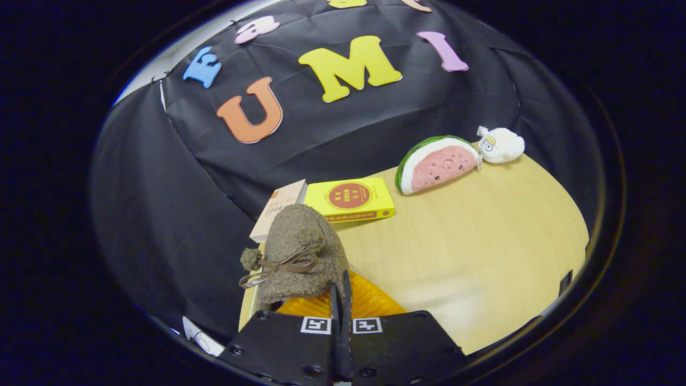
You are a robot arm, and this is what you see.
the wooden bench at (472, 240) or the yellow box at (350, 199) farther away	the yellow box
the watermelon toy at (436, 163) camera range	18 inches
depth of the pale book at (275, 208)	23 inches
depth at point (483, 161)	20 inches
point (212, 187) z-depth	29 inches
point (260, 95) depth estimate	22 inches
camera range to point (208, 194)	28 inches
